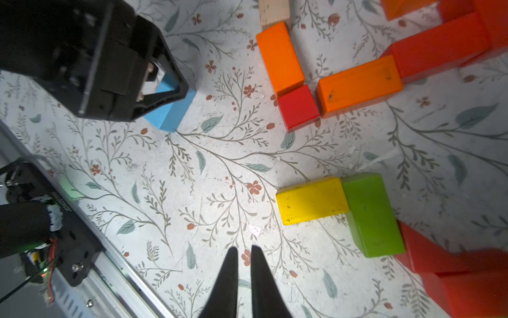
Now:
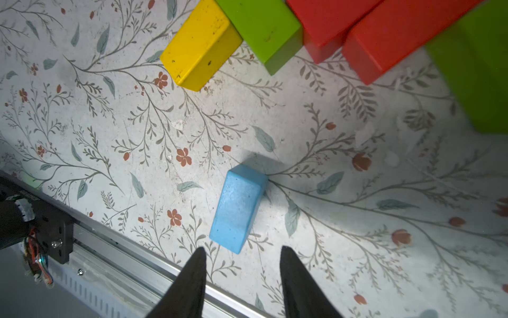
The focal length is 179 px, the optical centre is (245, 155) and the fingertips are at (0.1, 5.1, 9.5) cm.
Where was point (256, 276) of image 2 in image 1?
out of view
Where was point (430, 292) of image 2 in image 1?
out of view
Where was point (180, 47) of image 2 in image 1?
[298, 201]
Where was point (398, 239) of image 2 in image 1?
out of view
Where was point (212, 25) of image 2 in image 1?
[334, 204]
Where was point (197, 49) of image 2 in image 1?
[314, 213]
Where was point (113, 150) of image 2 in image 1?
[178, 213]
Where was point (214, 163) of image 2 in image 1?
[277, 279]
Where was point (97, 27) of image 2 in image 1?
[209, 110]
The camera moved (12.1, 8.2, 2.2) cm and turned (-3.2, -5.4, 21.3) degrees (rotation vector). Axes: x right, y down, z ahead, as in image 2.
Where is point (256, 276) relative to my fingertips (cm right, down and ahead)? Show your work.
In image 1: out of view, so can't triangulate
Estimated depth ≈ 16.8 cm
Right of the camera ≈ 1.0 cm
Down from the camera ≈ 10.6 cm
Offset = (right, down, depth) - fingertips = (1.0, 10.6, 16.8) - (0.1, 5.1, 9.5) = (0.9, 5.5, 7.3) cm
Between the fingers? no
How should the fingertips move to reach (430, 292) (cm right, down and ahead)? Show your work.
In image 1: out of view, so can't triangulate
Estimated depth ≈ 12.5 cm
Right of the camera ≈ 13.0 cm
Down from the camera ≈ 9.0 cm
Offset = (right, down, depth) - fingertips = (13.0, 9.0, 12.5) - (0.1, 5.1, 9.5) = (12.9, 3.9, 3.0) cm
Between the fingers? no
